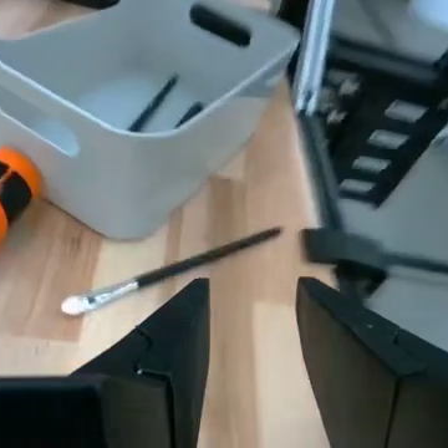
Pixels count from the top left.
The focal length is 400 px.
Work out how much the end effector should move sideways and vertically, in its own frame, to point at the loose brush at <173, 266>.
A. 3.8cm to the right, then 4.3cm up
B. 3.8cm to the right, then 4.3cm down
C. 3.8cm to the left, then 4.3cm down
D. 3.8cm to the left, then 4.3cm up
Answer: C
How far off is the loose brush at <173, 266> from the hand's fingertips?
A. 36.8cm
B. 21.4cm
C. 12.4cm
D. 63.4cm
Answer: C
